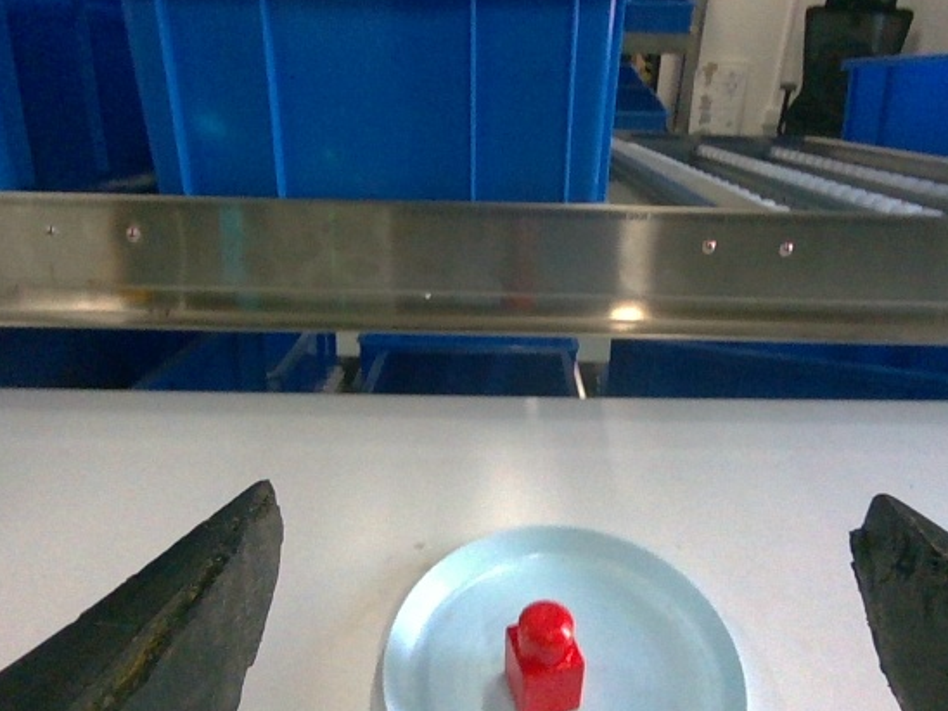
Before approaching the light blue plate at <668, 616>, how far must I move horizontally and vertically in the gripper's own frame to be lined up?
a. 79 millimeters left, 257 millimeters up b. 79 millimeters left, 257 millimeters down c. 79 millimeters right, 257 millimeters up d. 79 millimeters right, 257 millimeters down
d.
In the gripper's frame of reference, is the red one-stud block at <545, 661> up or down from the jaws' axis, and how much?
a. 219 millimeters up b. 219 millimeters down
b.
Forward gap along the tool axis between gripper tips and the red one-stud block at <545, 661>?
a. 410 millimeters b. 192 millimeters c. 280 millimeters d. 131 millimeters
d.
